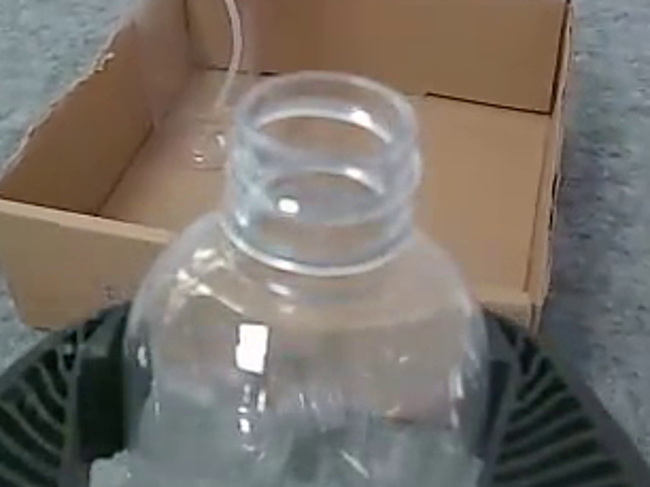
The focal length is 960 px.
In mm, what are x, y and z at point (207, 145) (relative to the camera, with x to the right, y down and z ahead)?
(-47, -38, 375)

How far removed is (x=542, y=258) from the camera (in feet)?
0.858

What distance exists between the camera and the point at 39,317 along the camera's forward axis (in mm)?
305

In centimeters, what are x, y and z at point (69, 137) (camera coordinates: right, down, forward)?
(-8.6, -3.6, 31.8)

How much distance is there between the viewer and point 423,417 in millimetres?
118

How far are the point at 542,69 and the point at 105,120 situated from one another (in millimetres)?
168

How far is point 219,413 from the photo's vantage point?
0.390 feet

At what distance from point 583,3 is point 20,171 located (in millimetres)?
278

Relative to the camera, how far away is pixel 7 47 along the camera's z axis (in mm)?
432

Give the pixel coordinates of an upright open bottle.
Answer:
(306, 247)

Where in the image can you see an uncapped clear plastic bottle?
(315, 186)

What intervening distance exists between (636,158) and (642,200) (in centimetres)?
2.3

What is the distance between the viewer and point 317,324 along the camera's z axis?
118 millimetres

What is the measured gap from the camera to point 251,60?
38.8 centimetres

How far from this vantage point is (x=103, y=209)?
1.154 ft

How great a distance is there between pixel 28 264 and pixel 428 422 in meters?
0.196
